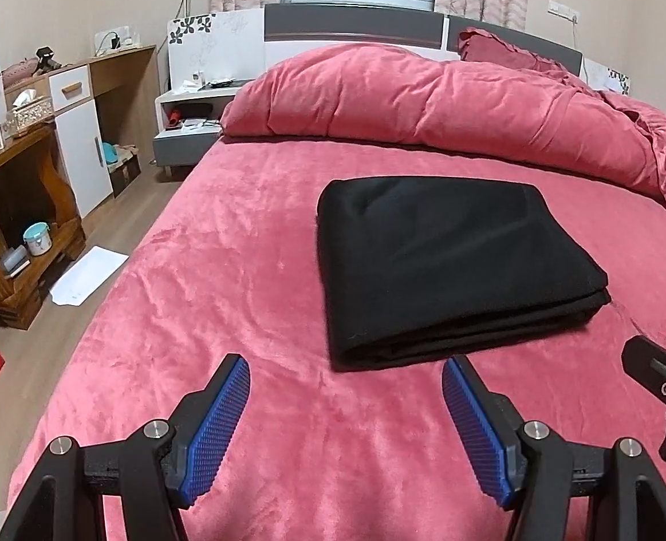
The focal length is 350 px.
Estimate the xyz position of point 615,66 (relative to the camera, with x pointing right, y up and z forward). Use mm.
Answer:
(2025, 1471, 1589)

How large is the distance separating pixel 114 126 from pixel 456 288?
7.838ft

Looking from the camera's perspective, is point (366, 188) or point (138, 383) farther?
point (366, 188)

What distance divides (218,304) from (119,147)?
1.923 m

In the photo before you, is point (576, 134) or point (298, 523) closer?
point (298, 523)

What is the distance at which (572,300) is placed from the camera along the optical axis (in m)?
0.289

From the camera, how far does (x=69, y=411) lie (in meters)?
0.238

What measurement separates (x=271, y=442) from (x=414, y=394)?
0.125 m

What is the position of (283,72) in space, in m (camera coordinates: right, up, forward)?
(-0.110, 0.424, 0.665)

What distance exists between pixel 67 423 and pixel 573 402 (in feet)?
1.544

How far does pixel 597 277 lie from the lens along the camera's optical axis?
0.953 feet

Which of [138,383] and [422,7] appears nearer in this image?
[138,383]

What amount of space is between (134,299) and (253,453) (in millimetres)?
237

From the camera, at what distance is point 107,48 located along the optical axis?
1.469 metres

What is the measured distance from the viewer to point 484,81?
26.74 inches

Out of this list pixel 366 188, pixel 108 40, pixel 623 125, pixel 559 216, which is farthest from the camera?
pixel 108 40

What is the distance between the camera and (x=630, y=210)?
587mm

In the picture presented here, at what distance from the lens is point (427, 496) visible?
0.689ft

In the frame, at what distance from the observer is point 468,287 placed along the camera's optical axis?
0.967 feet

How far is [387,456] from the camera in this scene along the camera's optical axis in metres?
0.238

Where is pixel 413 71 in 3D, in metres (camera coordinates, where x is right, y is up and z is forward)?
(0.178, 0.449, 0.688)

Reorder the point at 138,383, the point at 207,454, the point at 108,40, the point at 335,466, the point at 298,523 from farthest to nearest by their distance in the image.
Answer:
the point at 108,40 > the point at 138,383 > the point at 335,466 > the point at 298,523 > the point at 207,454

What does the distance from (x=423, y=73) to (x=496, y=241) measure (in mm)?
542
